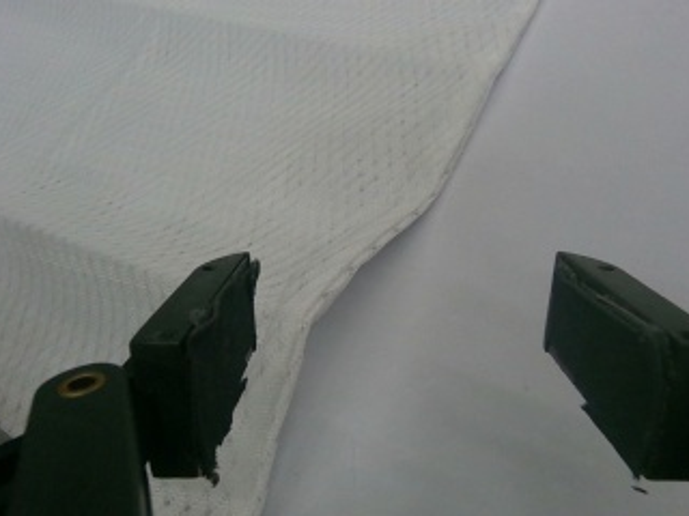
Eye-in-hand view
depth to point x=550, y=373 (inches): 6.1
depth to point x=535, y=80 (inches): 8.7
depth to point x=483, y=97 (inches): 8.6
depth to point x=265, y=428 (inches): 6.1
depth to point x=82, y=454 (inches): 2.1
depth to point x=41, y=334 (inches): 7.2
point x=194, y=134 depth from viewpoint (inches): 9.2
point x=483, y=97 to point x=194, y=134 dist (inches): 5.6
